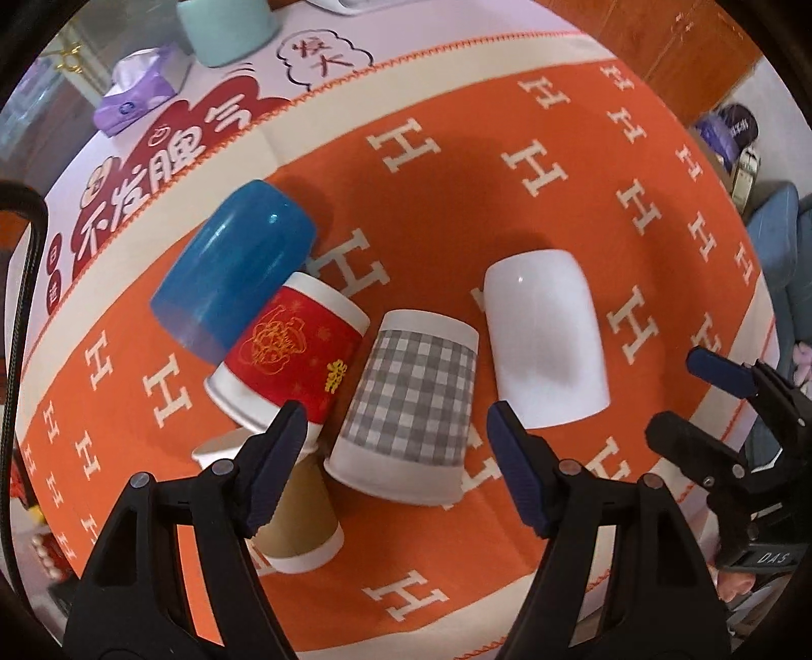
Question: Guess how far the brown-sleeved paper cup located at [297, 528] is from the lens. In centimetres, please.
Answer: About 13.1 centimetres

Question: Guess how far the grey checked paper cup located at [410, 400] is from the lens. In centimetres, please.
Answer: About 13.2 centimetres

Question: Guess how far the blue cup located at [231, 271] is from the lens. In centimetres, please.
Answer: About 15.1 centimetres

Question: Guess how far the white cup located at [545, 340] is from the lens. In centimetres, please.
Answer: About 14.3 centimetres

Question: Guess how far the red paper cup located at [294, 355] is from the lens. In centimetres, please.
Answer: About 13.9 centimetres

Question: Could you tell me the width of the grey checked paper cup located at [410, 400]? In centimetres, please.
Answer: About 5.8 centimetres

